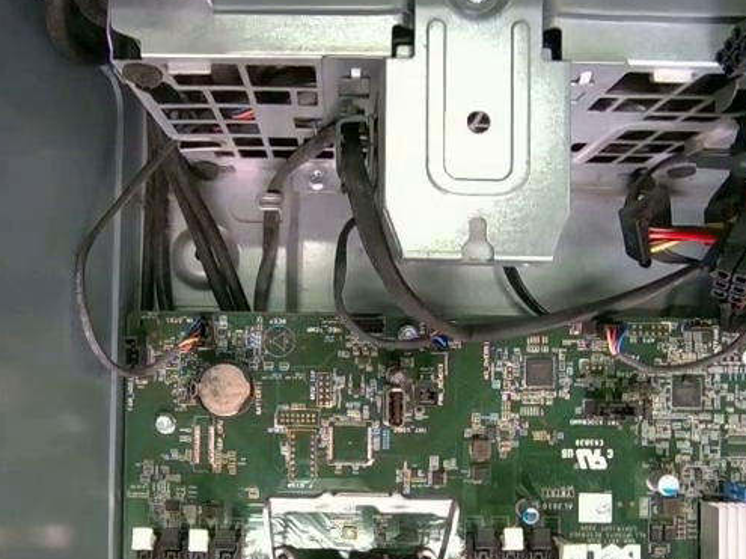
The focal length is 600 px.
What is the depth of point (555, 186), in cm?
15.2
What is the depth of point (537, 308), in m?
0.236
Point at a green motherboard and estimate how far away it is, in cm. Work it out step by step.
Location: (534, 434)
Edges: (125, 488), (701, 507)
Size in pixels = sqrt((701 - 125)^2 + (507 - 488)^2) = 576 px
Real size: about 22.6 cm
Distance = focal length * real size / size in pixels = 600 * 22.6 / 576 = 23.5 cm
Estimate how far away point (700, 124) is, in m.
0.198
